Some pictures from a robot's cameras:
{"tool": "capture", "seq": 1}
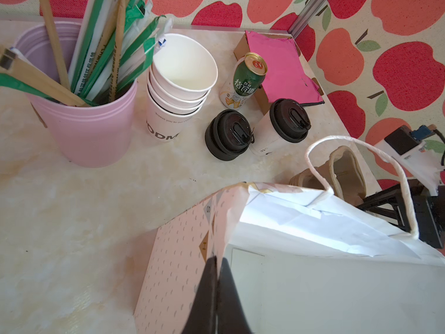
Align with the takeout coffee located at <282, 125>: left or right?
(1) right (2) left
(1) right
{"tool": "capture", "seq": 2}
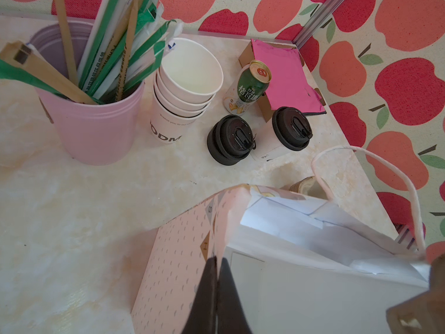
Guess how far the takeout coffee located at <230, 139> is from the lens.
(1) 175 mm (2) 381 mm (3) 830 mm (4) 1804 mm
(2) 381 mm
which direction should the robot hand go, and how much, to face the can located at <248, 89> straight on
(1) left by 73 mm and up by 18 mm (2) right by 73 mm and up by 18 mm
(2) right by 73 mm and up by 18 mm
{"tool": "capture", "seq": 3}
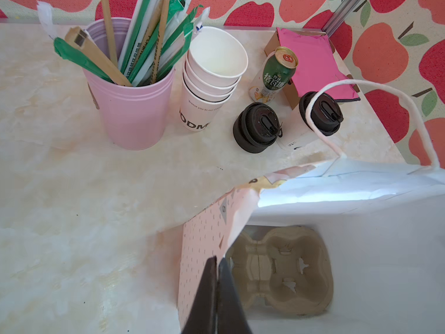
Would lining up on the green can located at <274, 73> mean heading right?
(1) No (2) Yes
(2) Yes
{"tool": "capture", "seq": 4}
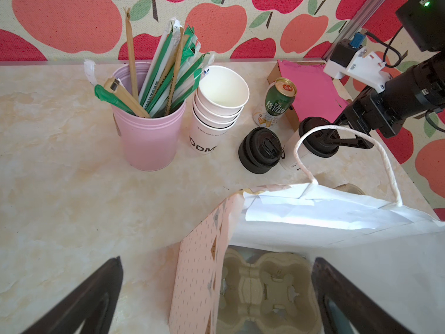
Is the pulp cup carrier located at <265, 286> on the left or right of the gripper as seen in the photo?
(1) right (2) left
(1) right
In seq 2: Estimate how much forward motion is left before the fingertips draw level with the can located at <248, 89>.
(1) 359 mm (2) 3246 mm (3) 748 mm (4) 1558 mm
(1) 359 mm
